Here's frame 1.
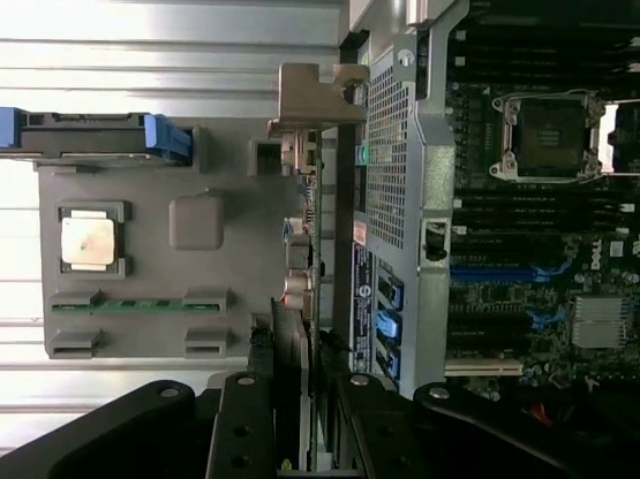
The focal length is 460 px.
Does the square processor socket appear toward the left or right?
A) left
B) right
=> B
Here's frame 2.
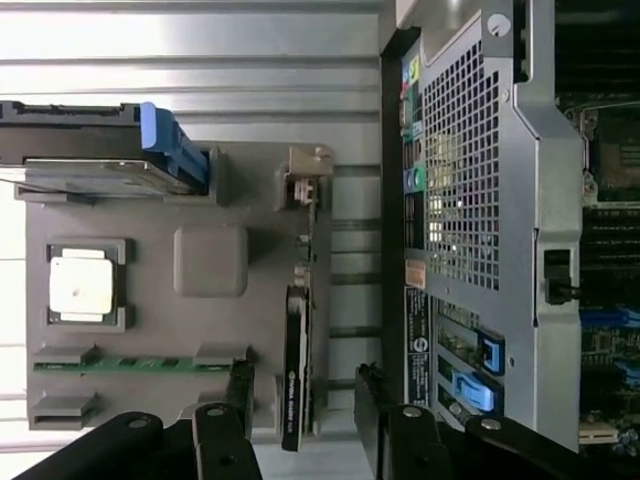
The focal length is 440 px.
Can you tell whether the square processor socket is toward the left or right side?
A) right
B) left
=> B
